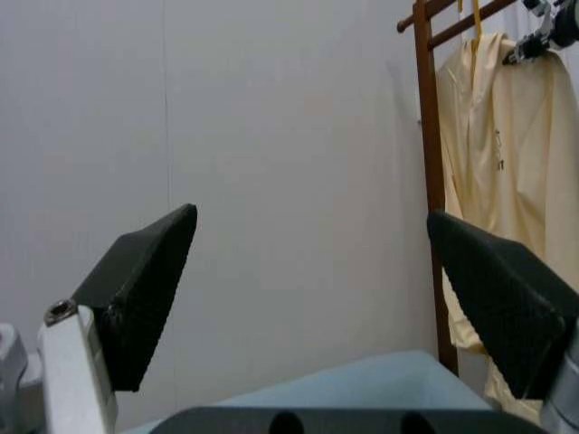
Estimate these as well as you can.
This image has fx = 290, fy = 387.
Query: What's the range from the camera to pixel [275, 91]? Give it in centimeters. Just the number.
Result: 73.1
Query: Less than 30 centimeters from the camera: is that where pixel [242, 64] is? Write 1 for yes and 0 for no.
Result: 0
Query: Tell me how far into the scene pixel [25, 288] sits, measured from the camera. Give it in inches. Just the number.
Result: 19.4
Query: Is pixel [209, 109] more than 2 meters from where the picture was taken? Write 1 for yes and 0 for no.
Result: 0
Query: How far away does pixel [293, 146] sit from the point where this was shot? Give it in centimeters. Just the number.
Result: 74.2
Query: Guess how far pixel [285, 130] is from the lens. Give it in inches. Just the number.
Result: 28.9
